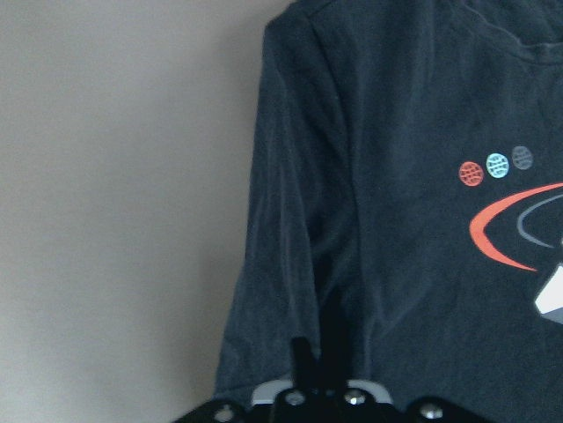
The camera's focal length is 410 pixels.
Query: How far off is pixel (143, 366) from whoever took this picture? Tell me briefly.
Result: Somewhere near 21.3 centimeters.
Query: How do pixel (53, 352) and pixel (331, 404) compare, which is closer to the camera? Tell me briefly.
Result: I'd say pixel (331, 404).
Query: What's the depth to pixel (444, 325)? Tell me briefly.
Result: The camera is 25.7 centimeters from pixel (444, 325).
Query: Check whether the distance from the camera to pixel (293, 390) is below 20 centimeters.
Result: yep
